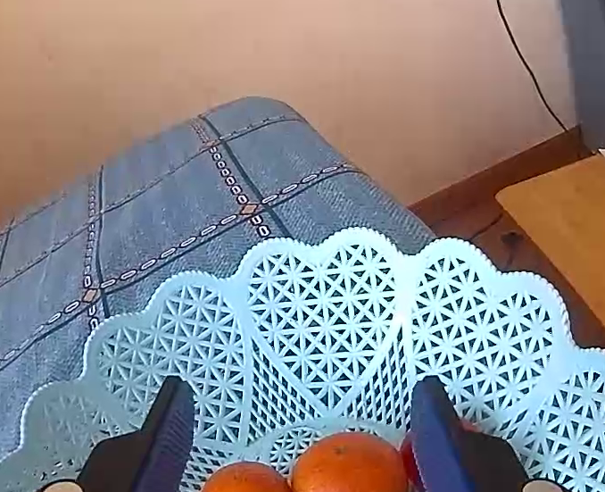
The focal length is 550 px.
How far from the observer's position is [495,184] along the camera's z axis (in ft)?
5.093

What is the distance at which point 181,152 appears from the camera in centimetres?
52.3

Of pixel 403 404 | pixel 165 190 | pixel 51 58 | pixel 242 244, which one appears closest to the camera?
pixel 403 404

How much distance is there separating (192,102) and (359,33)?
436 millimetres

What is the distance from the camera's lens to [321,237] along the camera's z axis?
13.37 inches

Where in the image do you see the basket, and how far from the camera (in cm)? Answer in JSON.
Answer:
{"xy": [322, 312], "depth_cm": 24.8}

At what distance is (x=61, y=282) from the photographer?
416mm

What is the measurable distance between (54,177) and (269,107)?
88.1 cm

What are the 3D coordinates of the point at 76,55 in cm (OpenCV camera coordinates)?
(-50.7, -42.8, 110.7)

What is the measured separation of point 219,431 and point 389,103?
4.096ft

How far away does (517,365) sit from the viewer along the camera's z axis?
190 millimetres

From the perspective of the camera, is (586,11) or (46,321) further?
(586,11)

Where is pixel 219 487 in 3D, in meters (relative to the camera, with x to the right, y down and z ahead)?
(-0.028, 0.082, 0.174)

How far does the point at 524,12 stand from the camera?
1.330 metres

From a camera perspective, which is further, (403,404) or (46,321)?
(46,321)

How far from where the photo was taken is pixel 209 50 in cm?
119.3

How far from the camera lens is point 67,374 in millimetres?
324

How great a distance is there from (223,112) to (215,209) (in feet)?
0.646
